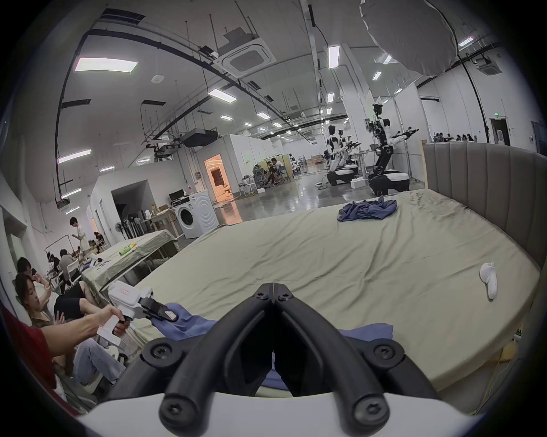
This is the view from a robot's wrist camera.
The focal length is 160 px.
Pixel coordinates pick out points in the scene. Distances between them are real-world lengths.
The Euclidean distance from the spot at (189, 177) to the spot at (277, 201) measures 5.29 m.
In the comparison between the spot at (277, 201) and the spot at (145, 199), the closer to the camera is the spot at (277, 201).
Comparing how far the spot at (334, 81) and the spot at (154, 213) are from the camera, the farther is the spot at (334, 81).
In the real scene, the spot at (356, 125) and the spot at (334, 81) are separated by 2.19 m, point to point.
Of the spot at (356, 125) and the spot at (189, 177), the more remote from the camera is the spot at (189, 177).
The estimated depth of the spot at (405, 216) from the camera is 0.65 m.
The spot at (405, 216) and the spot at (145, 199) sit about 8.30 m from each other.
